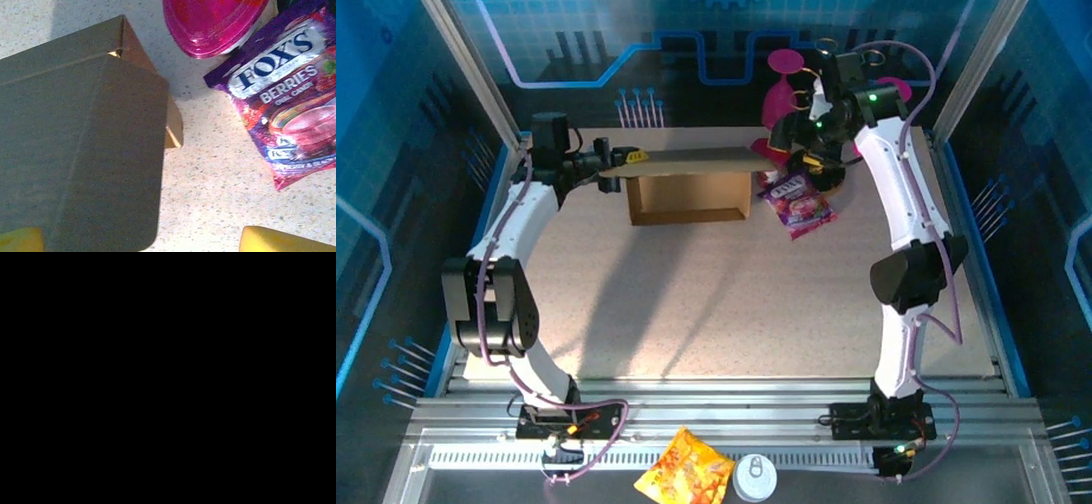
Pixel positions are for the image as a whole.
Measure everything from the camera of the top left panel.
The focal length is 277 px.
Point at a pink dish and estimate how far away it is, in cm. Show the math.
Position in the image: (217, 5)
Opposite edges: (163, 13), (261, 13)
Span in the image = 261 - 163 = 98 px
True span: about 8.6 cm
Distance from the camera = focal length * true span / span in the image = 277 * 8.6 / 98 = 24.3 cm
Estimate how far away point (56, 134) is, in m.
0.17
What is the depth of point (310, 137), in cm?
26.1
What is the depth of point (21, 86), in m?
0.23
